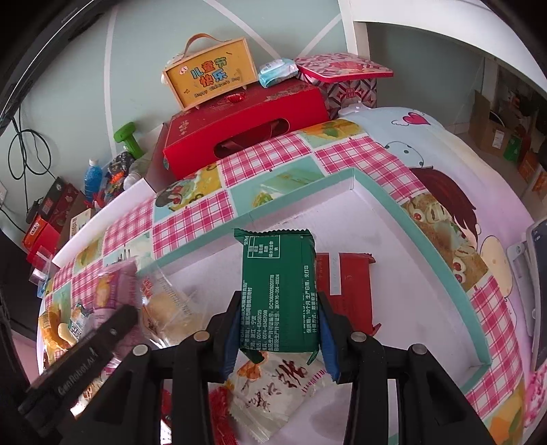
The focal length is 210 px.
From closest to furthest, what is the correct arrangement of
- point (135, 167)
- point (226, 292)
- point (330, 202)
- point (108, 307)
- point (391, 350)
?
point (391, 350)
point (108, 307)
point (226, 292)
point (330, 202)
point (135, 167)

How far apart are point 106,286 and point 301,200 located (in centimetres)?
20.8

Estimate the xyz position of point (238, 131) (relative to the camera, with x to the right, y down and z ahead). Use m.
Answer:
(-0.074, -0.206, 0.353)

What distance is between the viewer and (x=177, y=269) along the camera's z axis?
220 millimetres

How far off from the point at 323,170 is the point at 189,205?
18.3 centimetres

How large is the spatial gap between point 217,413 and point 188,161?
0.392 m

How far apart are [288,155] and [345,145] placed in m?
0.082

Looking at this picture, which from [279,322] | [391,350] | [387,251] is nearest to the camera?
[391,350]

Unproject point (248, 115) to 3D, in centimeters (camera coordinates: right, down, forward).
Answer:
(-5.5, -23.4, 34.1)

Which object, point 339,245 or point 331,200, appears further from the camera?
point 331,200

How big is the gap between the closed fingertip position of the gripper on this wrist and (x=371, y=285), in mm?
87

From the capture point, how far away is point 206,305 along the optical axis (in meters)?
0.193

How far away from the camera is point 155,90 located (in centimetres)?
39.4

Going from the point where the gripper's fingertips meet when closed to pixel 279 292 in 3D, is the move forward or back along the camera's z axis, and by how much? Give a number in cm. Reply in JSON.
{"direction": "back", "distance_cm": 2.2}

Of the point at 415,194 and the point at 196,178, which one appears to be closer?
the point at 415,194

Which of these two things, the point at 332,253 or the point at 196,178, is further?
the point at 196,178

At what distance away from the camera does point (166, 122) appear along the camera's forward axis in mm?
483

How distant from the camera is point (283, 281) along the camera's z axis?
110 mm

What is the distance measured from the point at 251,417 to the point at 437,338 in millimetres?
160

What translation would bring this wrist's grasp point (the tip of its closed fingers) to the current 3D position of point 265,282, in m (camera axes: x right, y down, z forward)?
(-0.007, -0.015, -0.019)

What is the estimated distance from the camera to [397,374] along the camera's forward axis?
0.198ft

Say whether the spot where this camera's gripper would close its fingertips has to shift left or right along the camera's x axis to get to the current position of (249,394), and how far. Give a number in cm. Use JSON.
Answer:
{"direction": "left", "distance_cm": 2.2}

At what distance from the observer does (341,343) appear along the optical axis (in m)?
0.072

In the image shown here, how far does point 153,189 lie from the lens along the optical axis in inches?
12.85

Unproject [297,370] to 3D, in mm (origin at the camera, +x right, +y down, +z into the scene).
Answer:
(14, 90, 127)

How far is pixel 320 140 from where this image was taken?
0.272 m

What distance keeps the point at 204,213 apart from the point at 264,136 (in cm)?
21.2
